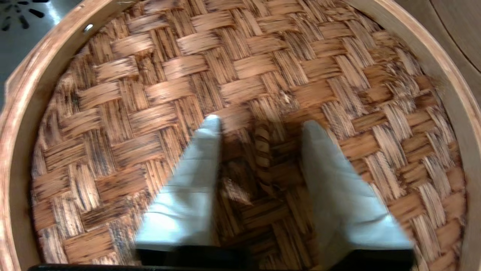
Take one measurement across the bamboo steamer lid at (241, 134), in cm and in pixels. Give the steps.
Physical size ~ 25.1 cm
Opposite edges: (38, 134), (453, 135)
Size in pixels = sqrt((453 - 38)**2 + (135 - 134)**2) = 415 px
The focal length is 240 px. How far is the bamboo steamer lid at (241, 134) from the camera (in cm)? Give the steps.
Depth = focal length * physical size / size in pixels = 240 * 25.1 / 415 = 14.5 cm
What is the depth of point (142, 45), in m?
0.147
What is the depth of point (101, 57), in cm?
14.5
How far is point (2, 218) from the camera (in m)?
0.114
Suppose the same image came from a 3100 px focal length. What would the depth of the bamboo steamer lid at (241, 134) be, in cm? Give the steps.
Depth = focal length * physical size / size in pixels = 3100 * 25.1 / 415 = 187.5 cm
